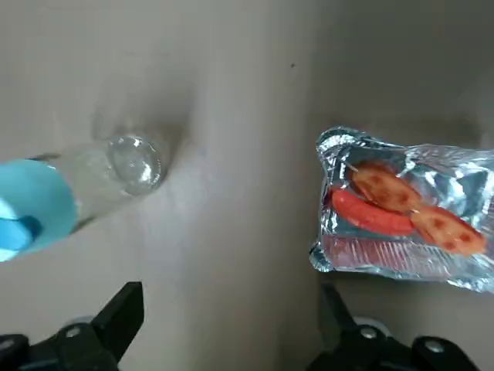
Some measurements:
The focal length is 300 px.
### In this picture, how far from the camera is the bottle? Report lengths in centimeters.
About 21.5 centimetres from the camera.

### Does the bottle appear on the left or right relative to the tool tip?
Left, as far as I can tell.

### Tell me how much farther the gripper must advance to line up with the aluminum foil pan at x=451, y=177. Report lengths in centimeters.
18.7 centimetres from the fingertips.

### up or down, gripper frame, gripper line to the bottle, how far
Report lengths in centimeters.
Go 4.0 centimetres up.

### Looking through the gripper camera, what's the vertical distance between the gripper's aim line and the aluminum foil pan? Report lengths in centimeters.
Nudge it 4.2 centimetres up.

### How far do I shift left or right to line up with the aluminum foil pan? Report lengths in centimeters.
Looks like 23.3 centimetres to the right.

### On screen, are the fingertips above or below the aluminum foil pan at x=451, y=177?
The fingertips appear below the aluminum foil pan at x=451, y=177 in the camera image.

